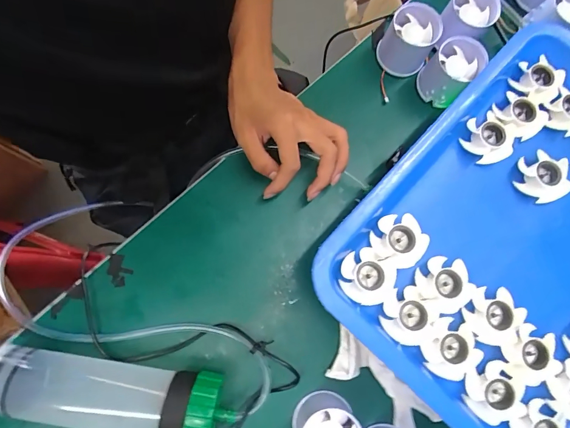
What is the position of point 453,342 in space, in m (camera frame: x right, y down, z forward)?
(0.134, 0.102, 0.301)

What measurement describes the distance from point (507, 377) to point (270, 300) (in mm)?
207

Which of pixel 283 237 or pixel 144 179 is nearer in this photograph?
pixel 283 237

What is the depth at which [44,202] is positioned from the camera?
3.421ft

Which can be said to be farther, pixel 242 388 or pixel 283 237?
pixel 283 237

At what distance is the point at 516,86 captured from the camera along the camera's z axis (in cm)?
35.9

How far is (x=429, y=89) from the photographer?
0.412 meters

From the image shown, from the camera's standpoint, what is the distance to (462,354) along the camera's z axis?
29.7 centimetres

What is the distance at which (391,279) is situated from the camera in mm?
310

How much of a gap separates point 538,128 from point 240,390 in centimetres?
36.3

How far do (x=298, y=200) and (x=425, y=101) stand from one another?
18.5 centimetres

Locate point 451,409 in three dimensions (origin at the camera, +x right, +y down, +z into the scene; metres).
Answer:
(0.122, 0.143, 0.277)

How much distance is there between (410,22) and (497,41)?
0.126 m

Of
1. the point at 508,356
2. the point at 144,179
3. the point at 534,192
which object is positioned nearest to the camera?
the point at 508,356

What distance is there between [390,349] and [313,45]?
0.979 m

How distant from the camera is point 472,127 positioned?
0.344 meters

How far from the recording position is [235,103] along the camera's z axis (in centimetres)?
37.9

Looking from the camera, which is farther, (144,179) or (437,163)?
(144,179)

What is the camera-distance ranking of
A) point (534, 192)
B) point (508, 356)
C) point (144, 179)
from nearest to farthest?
point (508, 356), point (534, 192), point (144, 179)

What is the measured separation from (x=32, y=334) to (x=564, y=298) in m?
0.477

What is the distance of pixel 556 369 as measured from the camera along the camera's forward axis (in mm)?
296

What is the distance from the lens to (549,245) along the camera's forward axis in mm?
332

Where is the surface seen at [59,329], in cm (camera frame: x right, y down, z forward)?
(-21.3, 11.0, 35.9)
